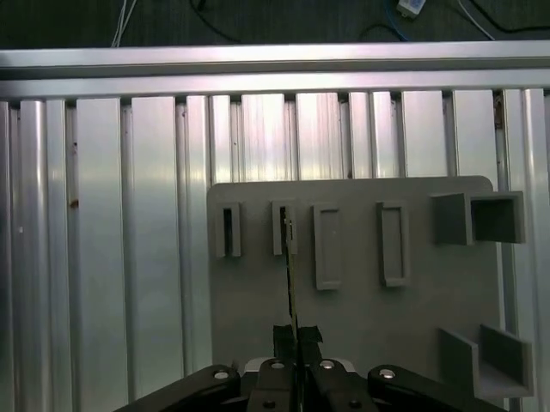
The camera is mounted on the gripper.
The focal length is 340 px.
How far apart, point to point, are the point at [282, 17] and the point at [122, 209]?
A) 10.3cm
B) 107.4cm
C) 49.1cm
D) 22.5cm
B) 107.4cm
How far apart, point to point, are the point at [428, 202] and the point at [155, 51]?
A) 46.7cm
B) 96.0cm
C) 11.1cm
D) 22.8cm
D) 22.8cm
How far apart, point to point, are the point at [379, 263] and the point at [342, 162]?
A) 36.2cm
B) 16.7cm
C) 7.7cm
C) 7.7cm
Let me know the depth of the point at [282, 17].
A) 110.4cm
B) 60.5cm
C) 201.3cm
A) 110.4cm
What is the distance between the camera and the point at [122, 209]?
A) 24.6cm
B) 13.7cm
A) 24.6cm
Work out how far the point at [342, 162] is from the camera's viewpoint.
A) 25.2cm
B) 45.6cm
A) 25.2cm
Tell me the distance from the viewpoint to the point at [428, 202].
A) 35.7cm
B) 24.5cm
B) 24.5cm
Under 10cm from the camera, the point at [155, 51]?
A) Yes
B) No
B) No
